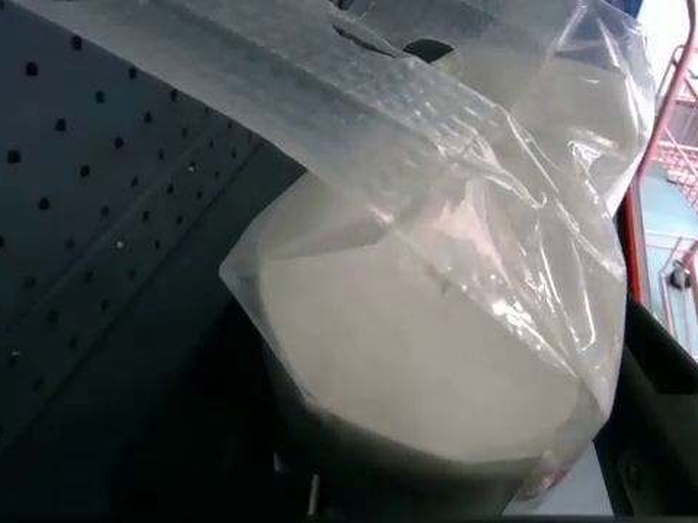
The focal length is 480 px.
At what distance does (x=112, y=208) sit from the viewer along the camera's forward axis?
0.858 ft

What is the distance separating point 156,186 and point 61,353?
0.103 metres

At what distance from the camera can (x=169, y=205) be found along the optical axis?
1.008 ft

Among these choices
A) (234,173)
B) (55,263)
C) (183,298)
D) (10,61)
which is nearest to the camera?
(10,61)

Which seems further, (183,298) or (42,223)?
(183,298)

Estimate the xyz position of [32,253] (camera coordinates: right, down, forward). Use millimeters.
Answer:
(-138, -3, 223)

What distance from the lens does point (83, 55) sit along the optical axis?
0.738 ft

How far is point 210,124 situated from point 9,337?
17.2 centimetres

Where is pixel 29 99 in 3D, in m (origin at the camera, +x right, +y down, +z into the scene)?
(-0.128, -0.065, 0.205)

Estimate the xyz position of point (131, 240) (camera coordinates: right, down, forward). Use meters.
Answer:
(-0.122, -0.012, 0.283)

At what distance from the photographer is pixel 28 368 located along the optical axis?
0.235 m

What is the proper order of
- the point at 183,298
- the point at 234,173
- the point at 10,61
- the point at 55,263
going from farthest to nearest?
the point at 234,173 > the point at 183,298 > the point at 55,263 > the point at 10,61

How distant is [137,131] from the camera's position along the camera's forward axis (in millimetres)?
266

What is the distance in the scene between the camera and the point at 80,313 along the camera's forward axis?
0.258 m

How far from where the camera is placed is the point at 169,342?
0.279 metres

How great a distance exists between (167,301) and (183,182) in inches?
3.04

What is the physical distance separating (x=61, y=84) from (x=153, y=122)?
60 millimetres

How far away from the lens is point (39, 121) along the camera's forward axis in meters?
0.211

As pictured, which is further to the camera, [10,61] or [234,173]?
[234,173]

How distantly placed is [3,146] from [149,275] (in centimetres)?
11.8

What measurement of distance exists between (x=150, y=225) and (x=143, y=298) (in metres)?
0.043

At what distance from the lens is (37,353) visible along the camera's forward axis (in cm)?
23.9

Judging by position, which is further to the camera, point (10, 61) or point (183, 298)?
point (183, 298)
